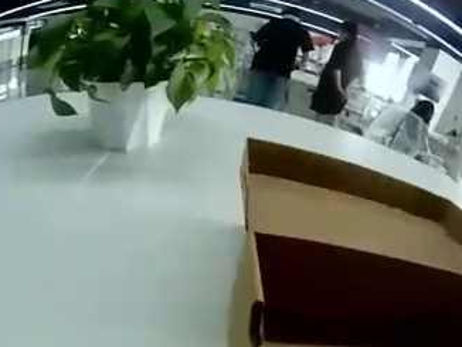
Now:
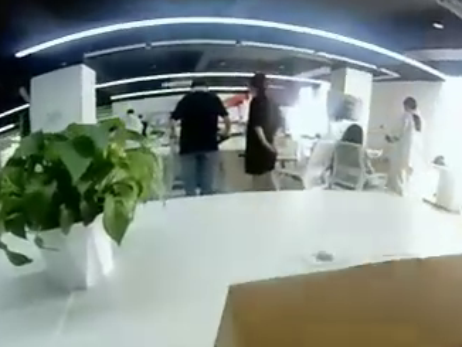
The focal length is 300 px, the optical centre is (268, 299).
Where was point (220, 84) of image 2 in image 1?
[309, 21]
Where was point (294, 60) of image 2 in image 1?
[390, 23]
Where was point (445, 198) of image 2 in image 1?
out of view
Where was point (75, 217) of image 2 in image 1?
[138, 76]
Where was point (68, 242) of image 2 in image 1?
[122, 100]
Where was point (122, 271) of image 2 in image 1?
[166, 146]
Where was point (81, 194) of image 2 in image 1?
[152, 55]
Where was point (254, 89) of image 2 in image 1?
[343, 33]
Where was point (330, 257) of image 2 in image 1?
hidden
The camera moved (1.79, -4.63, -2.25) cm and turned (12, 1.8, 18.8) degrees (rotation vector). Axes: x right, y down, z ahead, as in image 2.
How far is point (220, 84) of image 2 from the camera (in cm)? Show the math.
Same point in image 1: (309, 21)
Lens distortion: too large to triangulate
Depth by eye ≈ 483.3 cm
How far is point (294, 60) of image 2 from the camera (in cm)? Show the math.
Same point in image 1: (390, 23)
Lens distortion: too large to triangulate
Depth by eye ≈ 442.0 cm
